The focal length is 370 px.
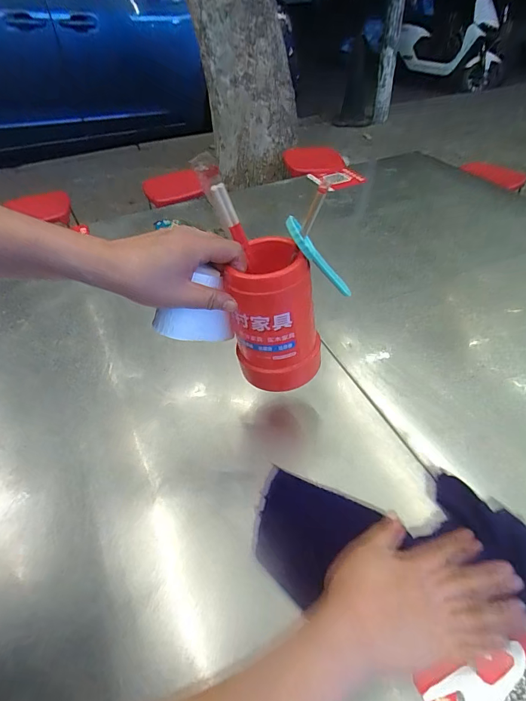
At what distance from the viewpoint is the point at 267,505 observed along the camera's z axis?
40.4cm

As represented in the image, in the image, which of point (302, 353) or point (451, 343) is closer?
point (302, 353)

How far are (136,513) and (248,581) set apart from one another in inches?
5.56

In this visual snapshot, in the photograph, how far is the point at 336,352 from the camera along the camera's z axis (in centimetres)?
55.1

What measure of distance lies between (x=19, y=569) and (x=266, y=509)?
26.3 cm

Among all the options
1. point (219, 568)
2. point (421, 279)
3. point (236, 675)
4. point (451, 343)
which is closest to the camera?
point (236, 675)

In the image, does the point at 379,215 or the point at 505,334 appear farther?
the point at 379,215

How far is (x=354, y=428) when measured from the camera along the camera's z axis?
461 mm

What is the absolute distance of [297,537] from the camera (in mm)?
381

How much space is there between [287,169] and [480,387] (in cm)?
189.3

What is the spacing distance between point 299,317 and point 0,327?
57.1cm

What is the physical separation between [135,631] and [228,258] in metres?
0.350

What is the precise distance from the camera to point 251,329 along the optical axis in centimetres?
36.1

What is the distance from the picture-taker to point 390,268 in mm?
678

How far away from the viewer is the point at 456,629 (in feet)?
1.022

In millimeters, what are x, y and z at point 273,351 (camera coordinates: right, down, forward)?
(11, 2, 374)

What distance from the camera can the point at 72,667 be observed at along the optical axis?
32.4cm

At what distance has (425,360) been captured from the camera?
0.532 metres

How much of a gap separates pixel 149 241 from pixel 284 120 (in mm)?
2218

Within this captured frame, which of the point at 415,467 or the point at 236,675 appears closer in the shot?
the point at 236,675

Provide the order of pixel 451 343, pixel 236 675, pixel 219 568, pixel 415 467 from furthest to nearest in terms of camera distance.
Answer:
pixel 451 343 → pixel 415 467 → pixel 219 568 → pixel 236 675

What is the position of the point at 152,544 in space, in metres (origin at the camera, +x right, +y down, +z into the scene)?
(-0.115, 0.202, 0.387)

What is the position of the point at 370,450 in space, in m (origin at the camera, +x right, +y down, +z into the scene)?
(0.126, 0.118, 0.438)
